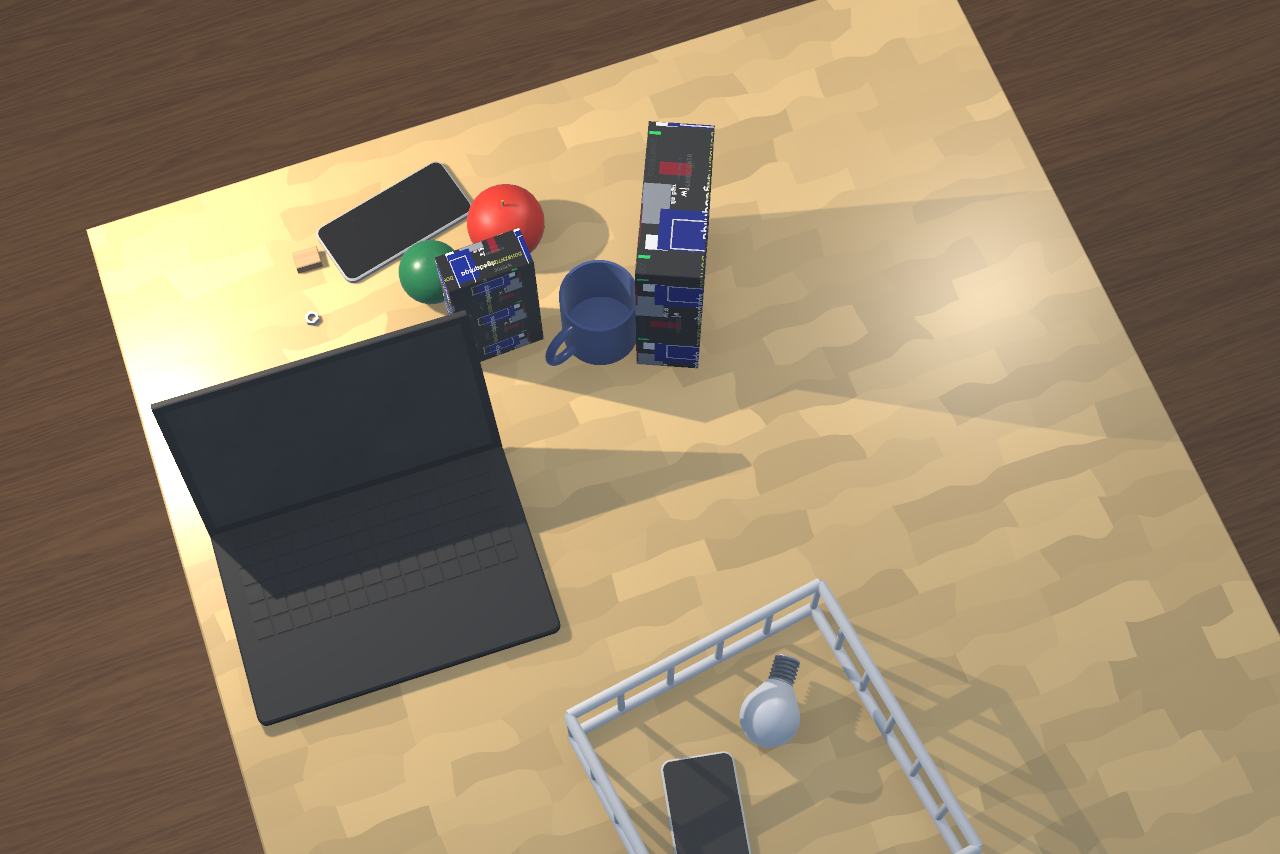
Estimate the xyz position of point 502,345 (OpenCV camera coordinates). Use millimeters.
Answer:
(-141, -84, 1915)

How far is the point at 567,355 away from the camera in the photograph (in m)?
1.907

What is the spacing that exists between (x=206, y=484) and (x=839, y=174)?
0.743 metres

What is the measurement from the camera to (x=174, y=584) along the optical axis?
268.0 centimetres

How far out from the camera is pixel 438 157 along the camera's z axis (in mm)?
2021

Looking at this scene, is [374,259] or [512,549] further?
[374,259]

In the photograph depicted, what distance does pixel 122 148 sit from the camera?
2948 mm

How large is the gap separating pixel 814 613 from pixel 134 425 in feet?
4.395

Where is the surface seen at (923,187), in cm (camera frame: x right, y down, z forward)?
(30.4, -25.7, 200.5)

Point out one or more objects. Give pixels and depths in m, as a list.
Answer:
- phone [394, 222]: 1.983 m
- box [494, 292]: 1.801 m

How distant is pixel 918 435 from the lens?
189.8 cm

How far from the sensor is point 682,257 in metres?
1.741

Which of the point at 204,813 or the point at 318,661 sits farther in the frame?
the point at 204,813

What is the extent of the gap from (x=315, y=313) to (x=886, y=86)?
66.9 cm

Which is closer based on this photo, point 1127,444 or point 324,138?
point 1127,444

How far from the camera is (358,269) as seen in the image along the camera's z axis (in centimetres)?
196.2

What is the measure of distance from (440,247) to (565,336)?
16.8 cm

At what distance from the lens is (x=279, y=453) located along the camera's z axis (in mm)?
1799
